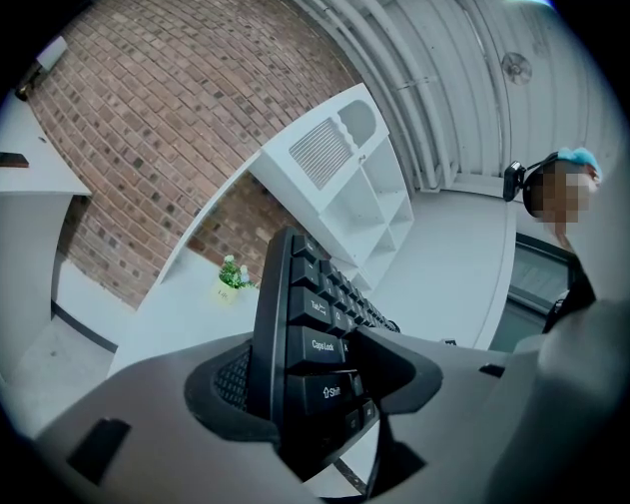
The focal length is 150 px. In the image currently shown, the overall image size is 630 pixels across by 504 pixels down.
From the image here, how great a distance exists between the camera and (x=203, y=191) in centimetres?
53.9

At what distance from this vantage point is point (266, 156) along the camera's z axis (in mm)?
414

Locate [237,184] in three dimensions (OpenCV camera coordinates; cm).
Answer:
(-35.5, -31.2, 61.0)

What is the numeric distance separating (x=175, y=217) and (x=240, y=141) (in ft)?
1.480

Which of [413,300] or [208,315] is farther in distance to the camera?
[413,300]

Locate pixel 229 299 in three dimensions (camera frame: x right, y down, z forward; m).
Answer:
(-0.387, 0.217, 0.607)

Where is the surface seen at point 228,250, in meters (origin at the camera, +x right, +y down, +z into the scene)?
(-0.402, -0.010, 0.641)

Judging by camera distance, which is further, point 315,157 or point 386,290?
point 386,290

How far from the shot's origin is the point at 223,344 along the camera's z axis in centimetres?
7.0

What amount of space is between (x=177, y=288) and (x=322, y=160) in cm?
72.6

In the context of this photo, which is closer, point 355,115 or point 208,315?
point 208,315

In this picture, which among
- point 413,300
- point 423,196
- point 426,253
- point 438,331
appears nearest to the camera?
point 438,331

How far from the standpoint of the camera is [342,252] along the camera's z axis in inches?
31.96

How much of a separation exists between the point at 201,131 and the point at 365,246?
3.308 ft

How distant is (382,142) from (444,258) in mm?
1007

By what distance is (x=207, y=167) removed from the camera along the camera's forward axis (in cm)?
52.4

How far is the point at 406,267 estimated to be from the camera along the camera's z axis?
1.162m

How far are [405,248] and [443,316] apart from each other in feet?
2.193

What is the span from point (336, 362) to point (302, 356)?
3.2 cm

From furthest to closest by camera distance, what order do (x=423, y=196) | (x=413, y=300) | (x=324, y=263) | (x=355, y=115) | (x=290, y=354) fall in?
(x=423, y=196), (x=413, y=300), (x=355, y=115), (x=324, y=263), (x=290, y=354)

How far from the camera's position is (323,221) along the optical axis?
0.612 metres

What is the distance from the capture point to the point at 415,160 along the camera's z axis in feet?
3.762

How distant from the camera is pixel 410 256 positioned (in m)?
1.191
